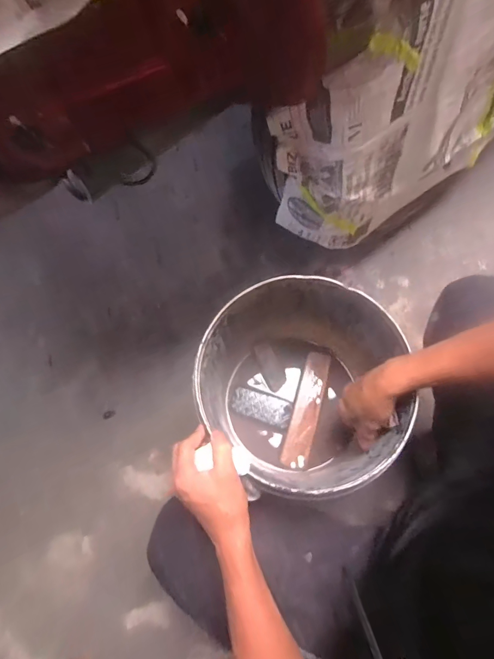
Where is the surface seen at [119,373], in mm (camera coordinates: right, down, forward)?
(-305, 104, 870)

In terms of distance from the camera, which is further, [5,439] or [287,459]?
[5,439]

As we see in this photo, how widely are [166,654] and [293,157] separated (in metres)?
0.938

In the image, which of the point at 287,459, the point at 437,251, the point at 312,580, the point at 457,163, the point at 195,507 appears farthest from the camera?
the point at 437,251

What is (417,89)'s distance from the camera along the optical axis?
0.508m

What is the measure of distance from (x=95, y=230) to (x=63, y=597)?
0.851 metres

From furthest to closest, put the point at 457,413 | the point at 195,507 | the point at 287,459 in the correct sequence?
the point at 287,459 > the point at 457,413 > the point at 195,507

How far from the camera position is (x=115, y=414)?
2.742 feet

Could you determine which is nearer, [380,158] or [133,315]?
[380,158]

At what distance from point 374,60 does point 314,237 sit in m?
0.369

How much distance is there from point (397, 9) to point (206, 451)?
57.1cm

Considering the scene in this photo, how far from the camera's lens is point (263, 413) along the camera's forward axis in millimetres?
696

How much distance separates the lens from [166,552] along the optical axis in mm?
511

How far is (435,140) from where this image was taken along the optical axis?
25.70 inches

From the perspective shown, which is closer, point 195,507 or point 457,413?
point 195,507

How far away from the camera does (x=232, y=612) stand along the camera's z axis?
38.9cm

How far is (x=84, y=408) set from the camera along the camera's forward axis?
846mm

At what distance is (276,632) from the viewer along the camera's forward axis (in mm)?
387

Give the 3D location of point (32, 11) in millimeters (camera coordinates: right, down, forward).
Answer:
(-168, -249, 288)

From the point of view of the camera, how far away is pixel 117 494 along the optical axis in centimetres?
78.3

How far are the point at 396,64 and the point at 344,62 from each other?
0.069 metres

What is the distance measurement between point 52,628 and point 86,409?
1.385 feet

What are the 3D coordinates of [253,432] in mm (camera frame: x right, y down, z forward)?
(13, 198, 691)
